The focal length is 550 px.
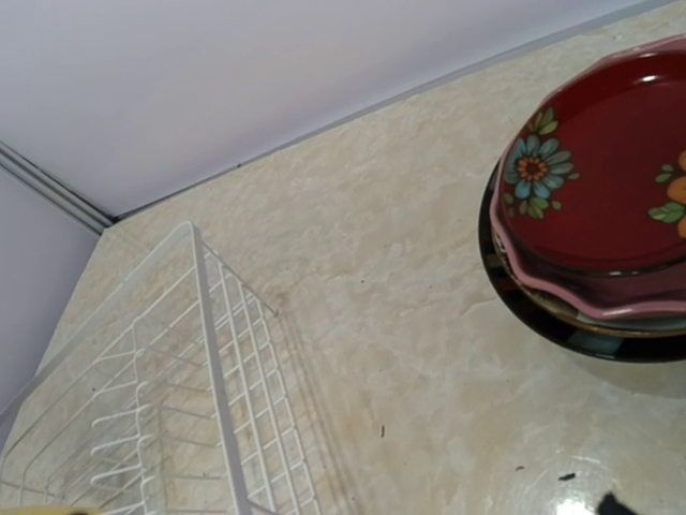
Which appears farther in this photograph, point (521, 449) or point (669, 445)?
point (521, 449)

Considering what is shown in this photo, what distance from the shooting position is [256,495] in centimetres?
39.8

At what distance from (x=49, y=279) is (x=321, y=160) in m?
0.628

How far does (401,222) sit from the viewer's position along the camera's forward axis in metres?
0.465

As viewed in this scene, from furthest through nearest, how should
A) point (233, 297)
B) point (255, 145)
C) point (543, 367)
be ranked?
point (255, 145)
point (233, 297)
point (543, 367)

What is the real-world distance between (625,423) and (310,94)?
514 mm

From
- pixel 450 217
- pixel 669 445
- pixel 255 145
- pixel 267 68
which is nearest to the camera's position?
pixel 669 445

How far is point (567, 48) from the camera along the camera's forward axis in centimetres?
45.0

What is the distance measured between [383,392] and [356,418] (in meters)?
0.028

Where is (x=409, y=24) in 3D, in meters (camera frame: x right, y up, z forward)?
(0.074, 0.240, 0.533)

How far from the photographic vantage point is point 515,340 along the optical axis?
335 millimetres

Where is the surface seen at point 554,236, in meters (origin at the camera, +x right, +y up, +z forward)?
(0.118, 0.012, 0.286)

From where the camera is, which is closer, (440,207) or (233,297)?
(440,207)

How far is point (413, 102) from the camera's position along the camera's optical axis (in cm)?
55.6

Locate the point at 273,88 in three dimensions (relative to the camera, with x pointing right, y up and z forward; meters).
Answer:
(-0.078, 0.208, 0.652)

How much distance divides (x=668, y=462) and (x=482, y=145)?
294 mm

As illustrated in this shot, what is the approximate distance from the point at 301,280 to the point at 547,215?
0.265 metres

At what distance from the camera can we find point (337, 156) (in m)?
0.593

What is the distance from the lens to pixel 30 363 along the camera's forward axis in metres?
0.879

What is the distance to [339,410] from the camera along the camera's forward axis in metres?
0.395

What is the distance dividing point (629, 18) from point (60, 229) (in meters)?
0.971

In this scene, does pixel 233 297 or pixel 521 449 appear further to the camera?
pixel 233 297

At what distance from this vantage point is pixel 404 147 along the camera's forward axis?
52.2 cm
